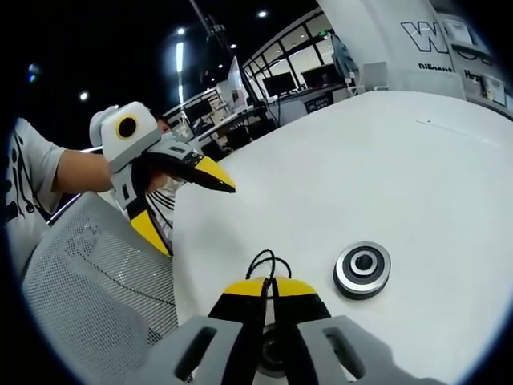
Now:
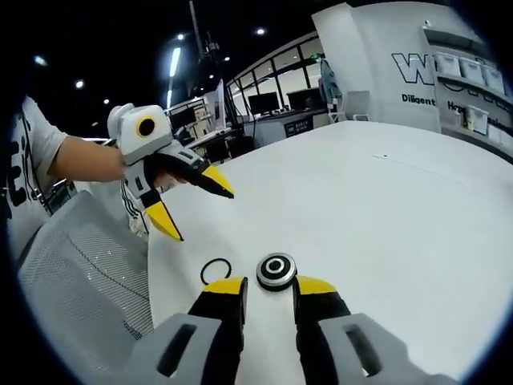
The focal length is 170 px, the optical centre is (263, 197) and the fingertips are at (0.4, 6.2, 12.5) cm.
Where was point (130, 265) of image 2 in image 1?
[151, 269]
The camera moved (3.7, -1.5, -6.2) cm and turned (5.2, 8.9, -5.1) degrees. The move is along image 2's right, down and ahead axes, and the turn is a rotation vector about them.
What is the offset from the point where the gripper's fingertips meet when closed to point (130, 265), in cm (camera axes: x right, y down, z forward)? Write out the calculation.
In image 1: (151, 269)
Lens distortion: too large to triangulate
Depth by eye ~ 21.2 cm
Right of the camera ~ -23.4 cm
Down from the camera ~ 11.9 cm
Offset = (right, down, depth) - fingertips = (-23.4, 11.9, 21.2) - (0.4, 6.2, 12.5) = (-23.8, 5.7, 8.7) cm
Between the fingers? no
